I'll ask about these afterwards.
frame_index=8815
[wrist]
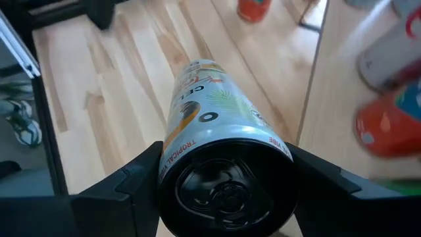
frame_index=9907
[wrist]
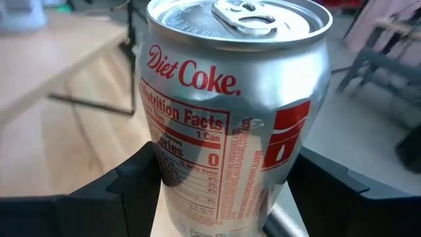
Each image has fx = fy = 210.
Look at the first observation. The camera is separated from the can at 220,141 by 0.073 m.
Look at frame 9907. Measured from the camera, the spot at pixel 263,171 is 0.070 m away.
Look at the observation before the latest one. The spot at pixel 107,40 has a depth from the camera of 0.432 m.
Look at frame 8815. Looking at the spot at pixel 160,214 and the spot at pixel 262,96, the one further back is the spot at pixel 262,96.
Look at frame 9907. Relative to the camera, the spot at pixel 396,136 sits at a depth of 1.901 m.
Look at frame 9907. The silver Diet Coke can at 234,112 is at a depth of 0.054 m.
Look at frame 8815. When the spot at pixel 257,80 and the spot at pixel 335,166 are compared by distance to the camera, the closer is the spot at pixel 335,166.
